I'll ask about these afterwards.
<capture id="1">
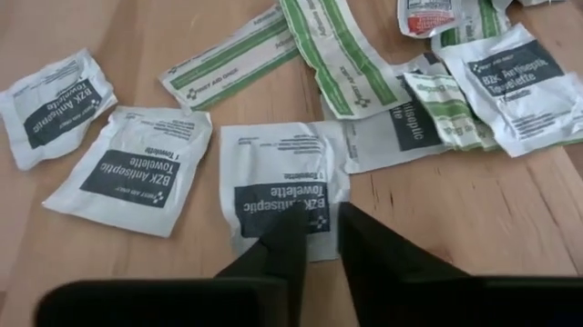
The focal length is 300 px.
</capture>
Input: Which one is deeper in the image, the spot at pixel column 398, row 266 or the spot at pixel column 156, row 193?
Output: The spot at pixel column 156, row 193
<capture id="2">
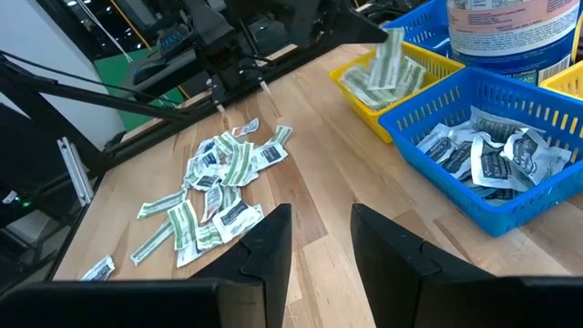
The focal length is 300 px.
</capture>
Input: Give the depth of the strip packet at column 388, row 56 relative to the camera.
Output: 37.6 centimetres
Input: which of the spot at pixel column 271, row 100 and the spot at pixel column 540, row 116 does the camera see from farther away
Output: The spot at pixel column 271, row 100
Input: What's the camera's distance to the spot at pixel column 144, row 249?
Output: 39.5 centimetres
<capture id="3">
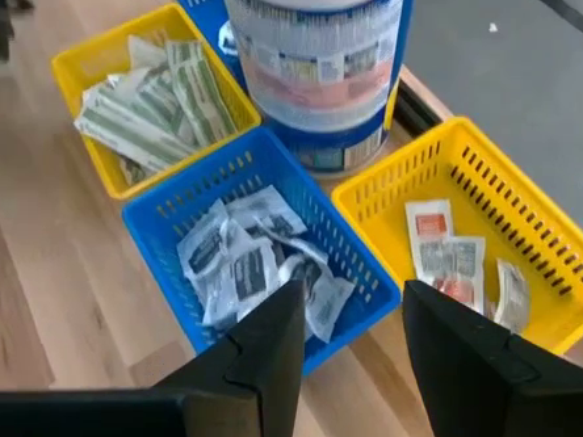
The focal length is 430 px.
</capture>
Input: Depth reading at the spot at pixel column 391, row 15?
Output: 21.2 centimetres
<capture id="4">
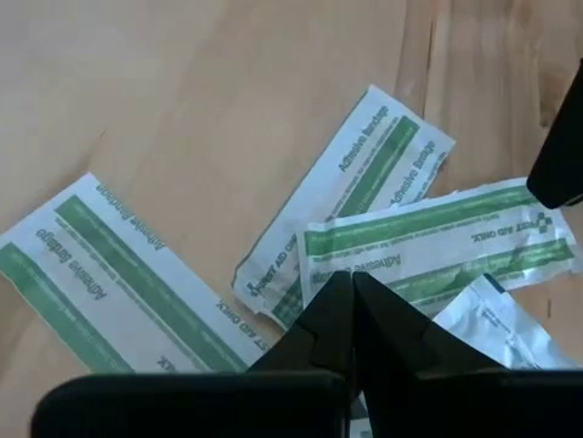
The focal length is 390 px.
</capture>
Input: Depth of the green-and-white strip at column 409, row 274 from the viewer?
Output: 10.5 centimetres
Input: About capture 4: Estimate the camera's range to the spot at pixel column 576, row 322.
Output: 10.1 centimetres
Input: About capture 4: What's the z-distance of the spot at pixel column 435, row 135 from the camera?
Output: 12.9 centimetres
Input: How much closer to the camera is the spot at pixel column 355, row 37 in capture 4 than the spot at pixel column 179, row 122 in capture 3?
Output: 18.4 centimetres
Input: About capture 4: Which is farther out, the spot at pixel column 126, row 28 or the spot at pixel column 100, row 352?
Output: The spot at pixel column 126, row 28
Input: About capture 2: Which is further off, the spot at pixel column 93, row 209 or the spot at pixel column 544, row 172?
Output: The spot at pixel column 93, row 209
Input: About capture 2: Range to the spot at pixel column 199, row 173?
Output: 47.6 centimetres
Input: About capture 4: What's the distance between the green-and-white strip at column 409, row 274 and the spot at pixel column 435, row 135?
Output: 5.2 centimetres
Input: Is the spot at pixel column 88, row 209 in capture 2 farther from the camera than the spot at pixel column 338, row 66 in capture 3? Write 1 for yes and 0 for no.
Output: 1
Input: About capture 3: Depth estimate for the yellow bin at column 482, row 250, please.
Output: 29.0 centimetres
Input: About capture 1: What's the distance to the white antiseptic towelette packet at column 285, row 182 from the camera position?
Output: 11.1 centimetres
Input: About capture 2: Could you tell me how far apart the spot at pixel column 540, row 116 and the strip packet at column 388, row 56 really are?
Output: 18.6 centimetres
